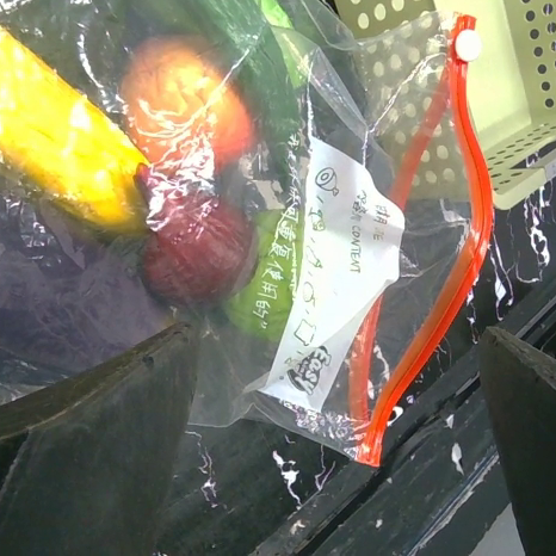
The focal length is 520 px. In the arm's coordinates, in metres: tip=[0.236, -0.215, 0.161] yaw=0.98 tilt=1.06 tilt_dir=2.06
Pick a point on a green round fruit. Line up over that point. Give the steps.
Green round fruit: pixel (258, 308)
Where the gripper would land: (213, 318)
Gap right in the image ≈ 0.017 m
Gap up in the image ≈ 0.003 m
Image right, in the arm's axes = (cos(yaw), sin(yaw)) = (cos(0.98), sin(0.98)) = (0.557, 0.830)
Image up, in the arm's axes = (-sin(yaw), cos(yaw)) = (-0.830, 0.557)
Move = gap right * image right + gap up * image up = 0.017 * (0.557, 0.830) + 0.003 * (-0.830, 0.557) = (0.007, 0.016) m
New position = tip + move = (0.236, -0.215) + (0.007, 0.016) = (0.243, -0.199) m
Length of the move = sqrt(0.007^2 + 0.016^2) = 0.017 m
Lined up before the move (within 0.02 m)? 0.017 < 0.02, so yes
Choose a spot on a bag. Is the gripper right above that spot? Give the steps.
Bag: pixel (144, 156)
Where the gripper would land: (213, 318)
Gap right in the image ≈ -0.024 m
Gap up in the image ≈ 0.065 m
Image right, in the arm's axes = (cos(yaw), sin(yaw)) = (cos(0.98), sin(0.98)) = (0.557, 0.830)
Image up, in the arm's axes = (-sin(yaw), cos(yaw)) = (-0.830, 0.557)
Move = gap right * image right + gap up * image up = -0.024 * (0.557, 0.830) + 0.065 * (-0.830, 0.557) = (-0.067, 0.016) m
New position = tip + move = (0.236, -0.215) + (-0.067, 0.016) = (0.169, -0.199) m
Length of the move = sqrt((-0.067)^2 + 0.016^2) = 0.069 m
Lined up (within 0.02 m)? 0.069 >= 0.02, so no
